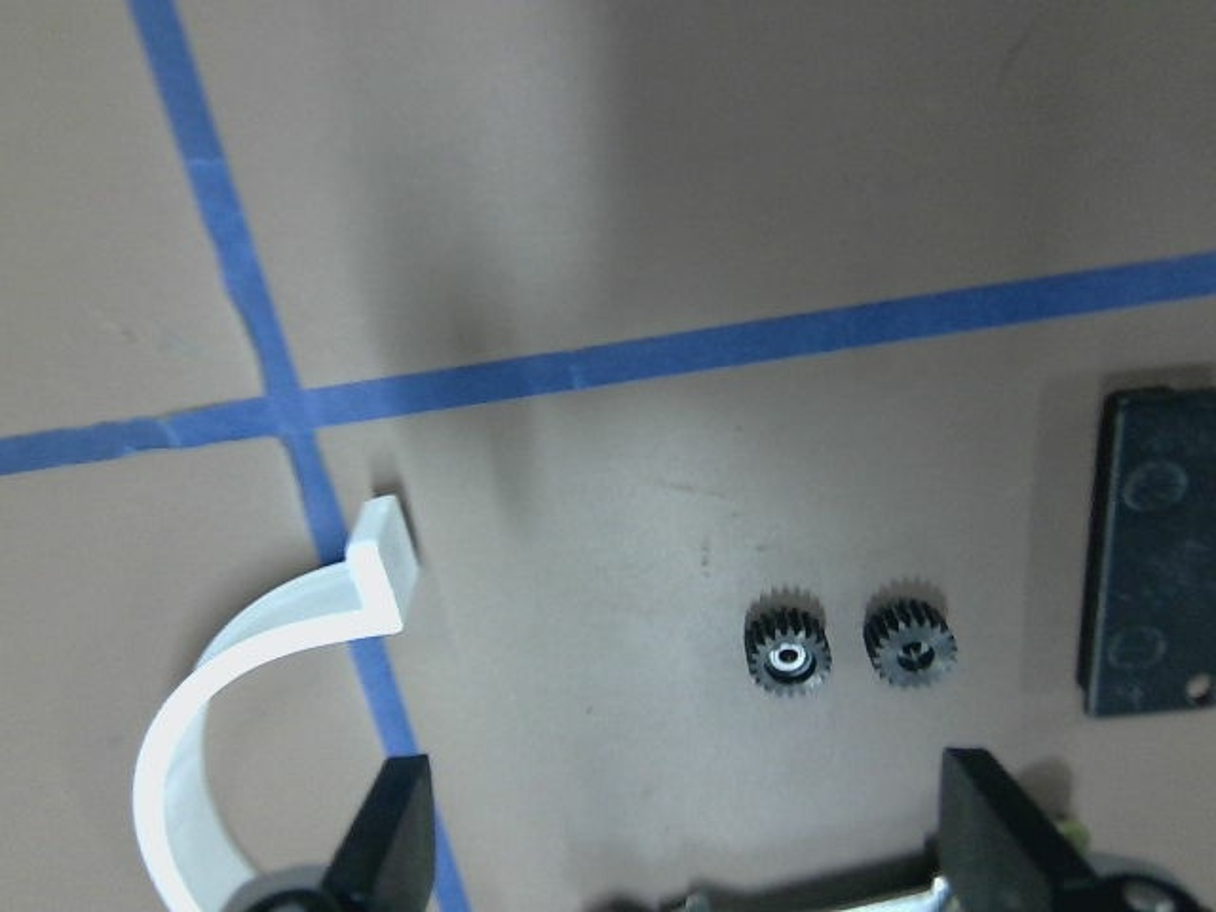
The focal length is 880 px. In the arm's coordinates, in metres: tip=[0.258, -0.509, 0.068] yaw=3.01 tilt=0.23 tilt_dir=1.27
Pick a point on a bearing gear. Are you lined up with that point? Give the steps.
Bearing gear: pixel (909, 641)
Spot straight below the gripper: (672, 586)
Gap right in the image ≈ 0.060 m
Gap up in the image ≈ -0.012 m
Image right, in the arm's axes = (cos(yaw), sin(yaw)) = (cos(3.01), sin(3.01)) = (-0.991, 0.131)
Image up, in the arm's axes = (-sin(yaw), cos(yaw)) = (-0.131, -0.991)
Move = gap right * image right + gap up * image up = 0.060 * (-0.991, 0.131) + (-0.012) * (-0.131, -0.991) = (-0.058, 0.020) m
Target = tip + move = (0.258, -0.509) + (-0.058, 0.020) = (0.200, -0.489) m
Distance to move = sqrt((-0.058)^2 + 0.020^2) = 0.061 m
Lined up (within 0.02 m)? 0.061 >= 0.02, so no
